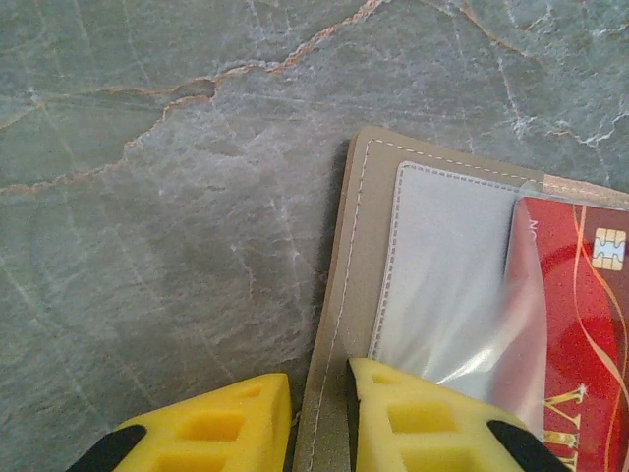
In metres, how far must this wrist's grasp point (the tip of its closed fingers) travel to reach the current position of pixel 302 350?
0.008

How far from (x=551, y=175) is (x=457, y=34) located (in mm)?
48

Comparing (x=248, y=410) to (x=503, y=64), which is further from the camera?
(x=503, y=64)

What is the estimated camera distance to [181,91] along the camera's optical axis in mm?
88

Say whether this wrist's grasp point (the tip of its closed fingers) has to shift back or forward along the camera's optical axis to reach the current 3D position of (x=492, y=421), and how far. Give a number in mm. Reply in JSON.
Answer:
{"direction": "back", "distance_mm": 31}

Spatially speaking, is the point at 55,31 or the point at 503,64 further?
the point at 503,64

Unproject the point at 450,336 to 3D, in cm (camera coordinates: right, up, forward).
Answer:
(3.7, -2.6, 10.1)

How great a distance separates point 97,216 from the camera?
0.08m

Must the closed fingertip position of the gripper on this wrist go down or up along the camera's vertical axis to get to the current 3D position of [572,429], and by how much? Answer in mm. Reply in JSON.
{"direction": "down", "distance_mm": 18}

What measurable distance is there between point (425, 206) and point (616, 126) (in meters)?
0.07

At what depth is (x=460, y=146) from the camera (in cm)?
10.4

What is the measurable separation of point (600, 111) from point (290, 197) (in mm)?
98

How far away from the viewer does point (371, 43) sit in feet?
0.32

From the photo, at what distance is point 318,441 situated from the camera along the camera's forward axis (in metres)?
0.10

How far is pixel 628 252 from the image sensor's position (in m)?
0.11

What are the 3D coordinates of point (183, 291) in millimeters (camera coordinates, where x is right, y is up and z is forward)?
(-29, -13, 89)

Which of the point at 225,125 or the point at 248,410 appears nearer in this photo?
the point at 248,410

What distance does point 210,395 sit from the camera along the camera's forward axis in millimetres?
76

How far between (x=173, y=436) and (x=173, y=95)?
0.07 m

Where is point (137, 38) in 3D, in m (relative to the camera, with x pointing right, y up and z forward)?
(-0.039, 0.044, 0.086)

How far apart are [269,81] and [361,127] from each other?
25mm

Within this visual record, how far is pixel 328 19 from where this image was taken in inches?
3.77

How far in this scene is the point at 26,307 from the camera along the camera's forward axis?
0.268ft

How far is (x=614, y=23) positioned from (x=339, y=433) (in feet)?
0.47

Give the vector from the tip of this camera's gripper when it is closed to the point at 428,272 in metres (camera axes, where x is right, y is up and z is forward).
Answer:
(0.030, 0.025, 0.006)
